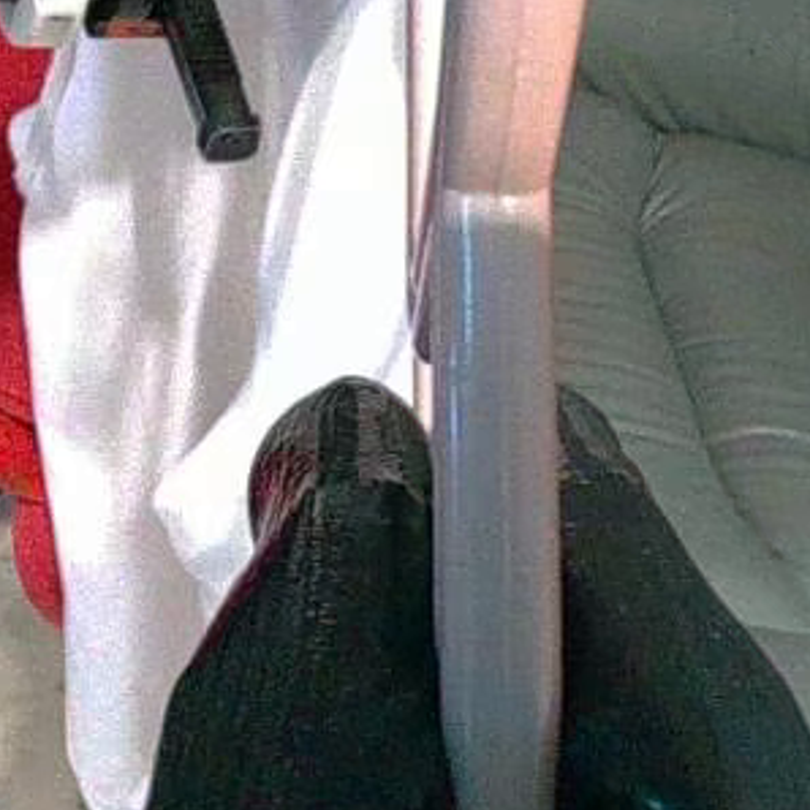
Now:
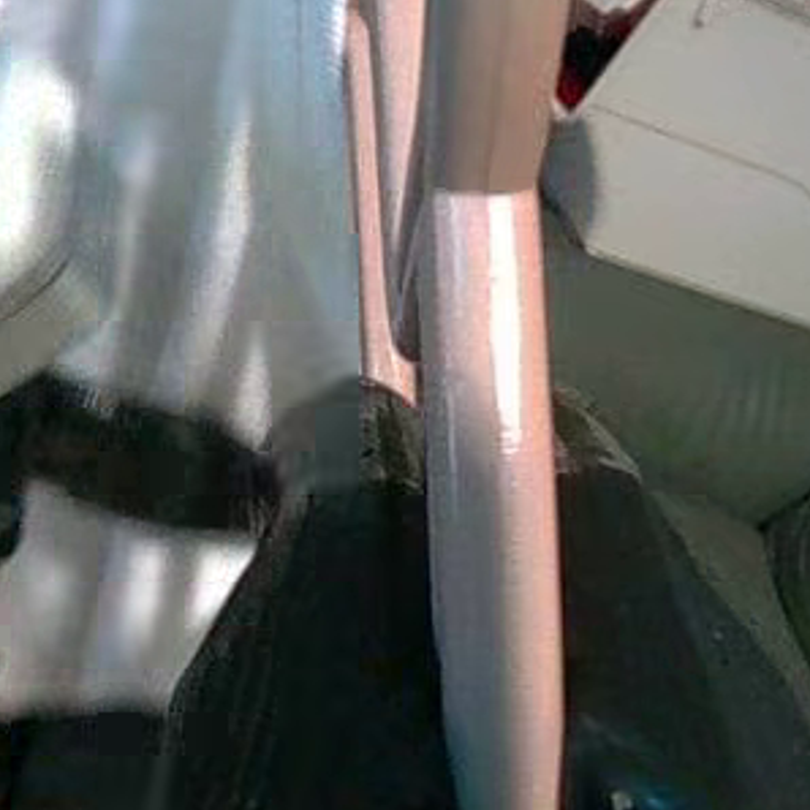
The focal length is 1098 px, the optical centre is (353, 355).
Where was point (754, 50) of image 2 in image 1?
out of view
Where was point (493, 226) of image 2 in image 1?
moved
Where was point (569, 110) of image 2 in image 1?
out of view
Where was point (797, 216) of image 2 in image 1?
out of view
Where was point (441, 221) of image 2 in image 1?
moved
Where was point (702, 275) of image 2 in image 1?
out of view
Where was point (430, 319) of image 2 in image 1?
moved
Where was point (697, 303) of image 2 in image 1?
out of view
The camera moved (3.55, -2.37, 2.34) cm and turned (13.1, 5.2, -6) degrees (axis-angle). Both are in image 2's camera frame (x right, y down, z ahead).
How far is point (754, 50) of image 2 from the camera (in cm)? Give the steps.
Same point in image 1: out of view, so can't triangulate
Depth ≈ 94.1 cm
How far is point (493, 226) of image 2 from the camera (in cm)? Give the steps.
Same point in image 1: it moved, so can't triangulate
Depth ≈ 5.7 cm
